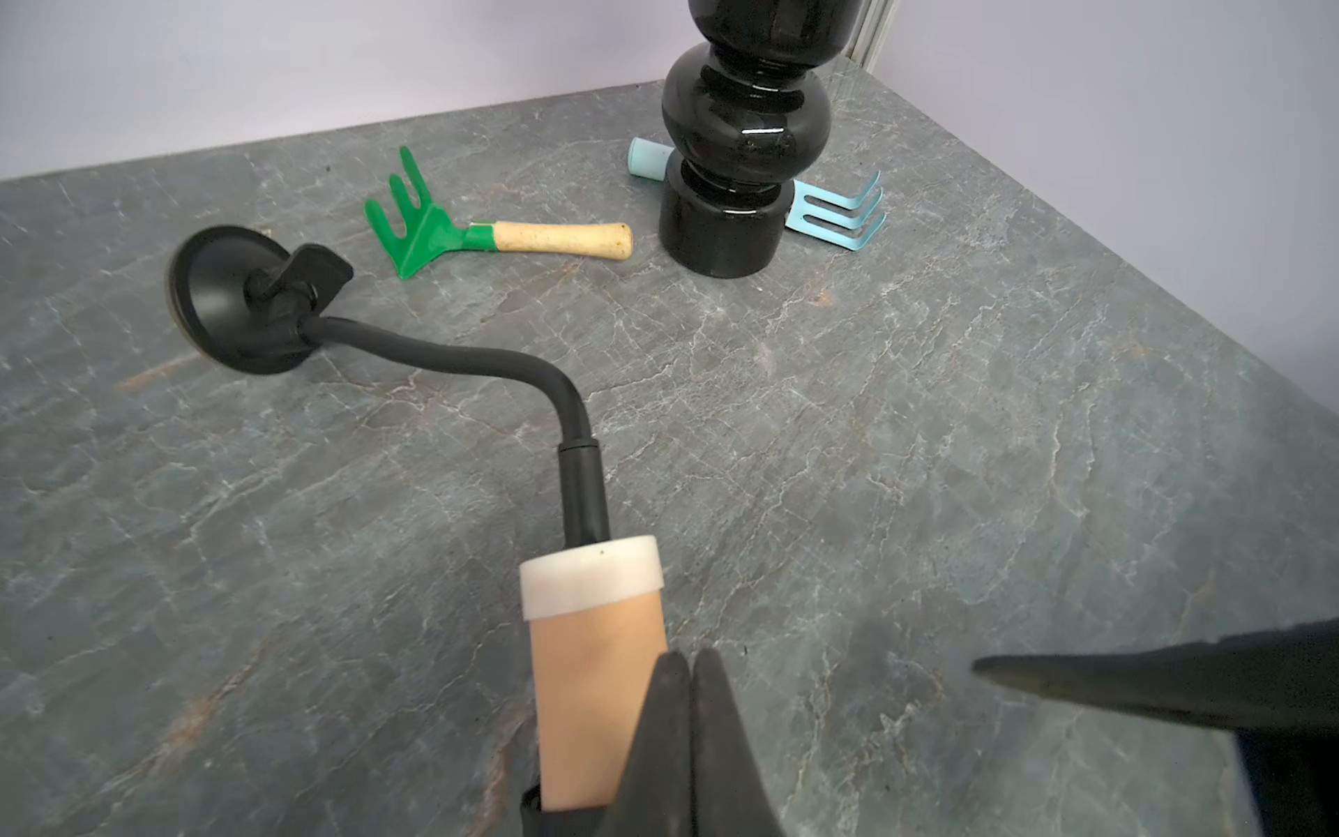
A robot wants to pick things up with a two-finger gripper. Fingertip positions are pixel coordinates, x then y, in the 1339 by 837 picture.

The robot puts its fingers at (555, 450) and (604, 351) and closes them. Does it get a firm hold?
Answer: No

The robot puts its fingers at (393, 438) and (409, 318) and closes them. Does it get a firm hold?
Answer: Yes

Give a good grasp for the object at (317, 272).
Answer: [[341, 418], [410, 325]]

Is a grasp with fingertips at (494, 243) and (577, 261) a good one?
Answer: No

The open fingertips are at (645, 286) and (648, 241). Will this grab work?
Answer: No

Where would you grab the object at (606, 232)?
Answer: [[478, 281], [521, 220]]

